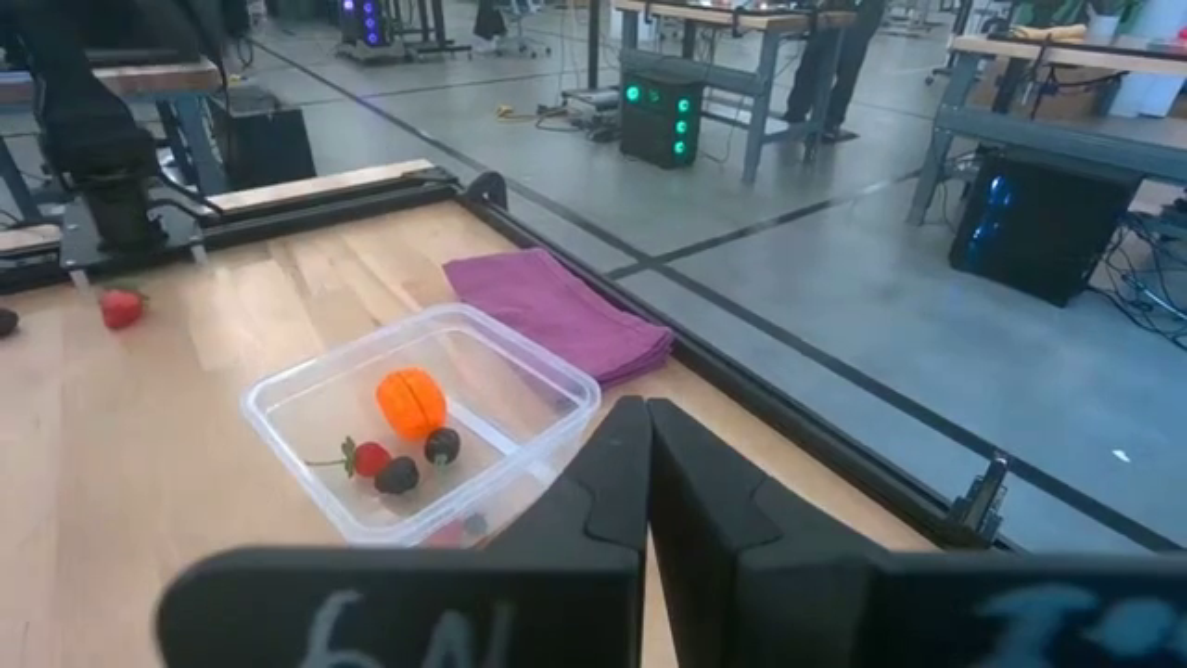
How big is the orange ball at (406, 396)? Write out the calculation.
Actual size ≈ 5.1 cm
Opposite edges: (389, 372), (432, 430)
Size in the image = √((432 − 389)² + (430 − 372)²) = 72 px
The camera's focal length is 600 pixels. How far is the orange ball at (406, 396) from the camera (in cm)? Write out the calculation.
Distance from the camera = focal length × actual size ÷ size in the image = 600 × 5.1 ÷ 72 = 42.5 cm
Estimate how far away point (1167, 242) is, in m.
2.651
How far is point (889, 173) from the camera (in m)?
3.614
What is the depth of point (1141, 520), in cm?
150.0
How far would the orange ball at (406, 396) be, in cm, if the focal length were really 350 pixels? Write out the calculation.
Distance from the camera = focal length × actual size ÷ size in the image = 350 × 5.1 ÷ 72 = 24.8 cm
